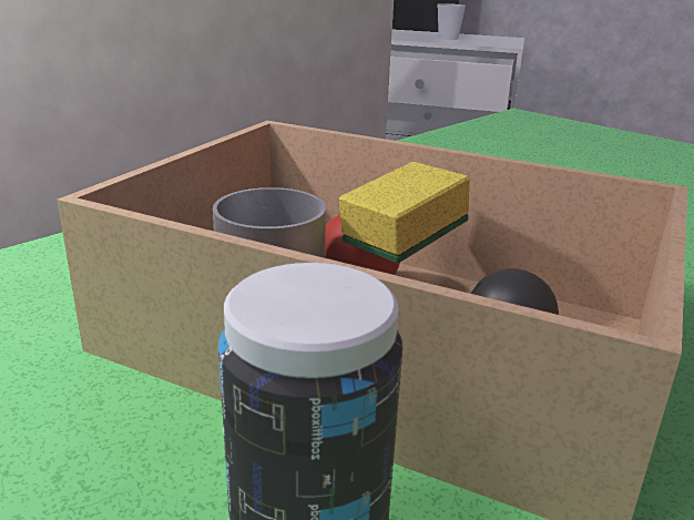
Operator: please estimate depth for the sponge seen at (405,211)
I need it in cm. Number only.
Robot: 46.7
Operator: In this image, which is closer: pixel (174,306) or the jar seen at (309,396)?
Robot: jar seen at (309,396)
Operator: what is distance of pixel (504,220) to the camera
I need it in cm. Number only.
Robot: 56.8
